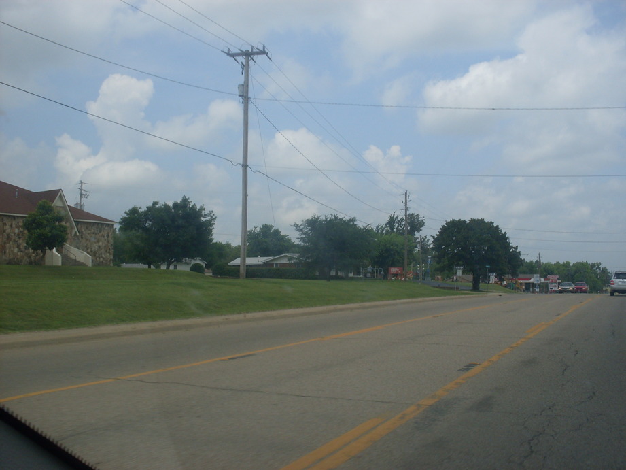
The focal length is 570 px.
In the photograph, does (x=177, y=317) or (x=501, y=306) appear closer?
(x=177, y=317)

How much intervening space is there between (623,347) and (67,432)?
11.6 m

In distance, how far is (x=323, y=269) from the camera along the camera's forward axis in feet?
208

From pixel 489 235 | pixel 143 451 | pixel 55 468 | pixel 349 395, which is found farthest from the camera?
pixel 489 235

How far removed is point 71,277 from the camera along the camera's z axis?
33946 mm

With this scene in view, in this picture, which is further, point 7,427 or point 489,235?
point 489,235

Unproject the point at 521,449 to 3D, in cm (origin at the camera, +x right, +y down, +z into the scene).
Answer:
(200, 206, 546)

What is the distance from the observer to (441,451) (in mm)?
5355

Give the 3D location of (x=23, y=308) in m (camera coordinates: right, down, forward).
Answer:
(-7.98, 2.02, 15.72)

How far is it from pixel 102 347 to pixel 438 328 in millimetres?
9098

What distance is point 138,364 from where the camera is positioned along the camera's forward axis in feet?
33.0

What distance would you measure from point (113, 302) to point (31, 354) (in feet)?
24.2

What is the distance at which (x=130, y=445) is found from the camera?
5395 mm

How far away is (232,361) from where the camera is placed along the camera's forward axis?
33.9 ft

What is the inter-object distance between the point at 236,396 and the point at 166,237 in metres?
52.0

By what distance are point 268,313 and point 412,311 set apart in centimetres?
681

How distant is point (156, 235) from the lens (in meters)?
58.4

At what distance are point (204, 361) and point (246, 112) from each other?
2477 cm

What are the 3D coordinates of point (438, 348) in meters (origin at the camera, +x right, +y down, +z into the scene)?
(2.64, 2.40, 12.04)

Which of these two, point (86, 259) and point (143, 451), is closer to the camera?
point (143, 451)

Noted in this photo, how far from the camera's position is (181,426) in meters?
6.08

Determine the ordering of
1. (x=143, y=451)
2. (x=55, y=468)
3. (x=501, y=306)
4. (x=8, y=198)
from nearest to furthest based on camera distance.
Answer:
(x=55, y=468), (x=143, y=451), (x=501, y=306), (x=8, y=198)

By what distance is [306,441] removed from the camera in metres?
5.62
